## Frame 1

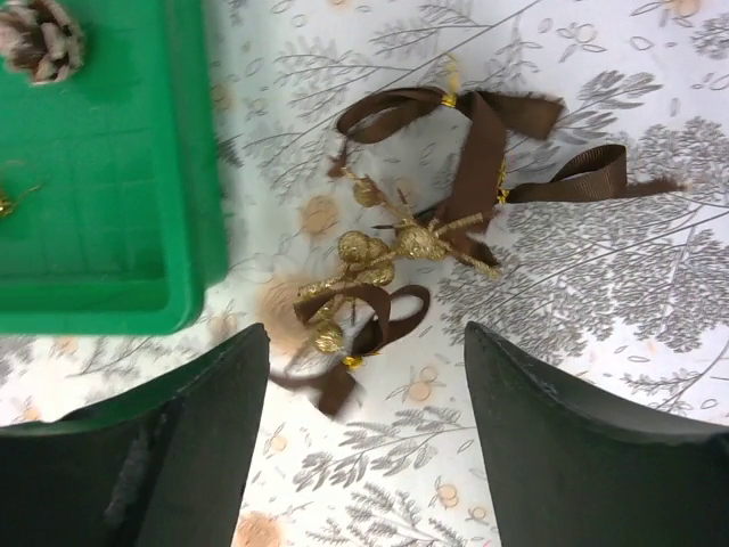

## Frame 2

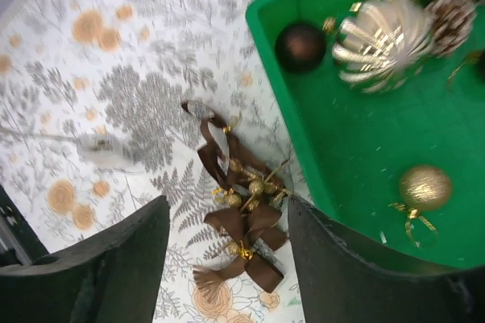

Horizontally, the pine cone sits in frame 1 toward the left.
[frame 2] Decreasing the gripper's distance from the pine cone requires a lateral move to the right.
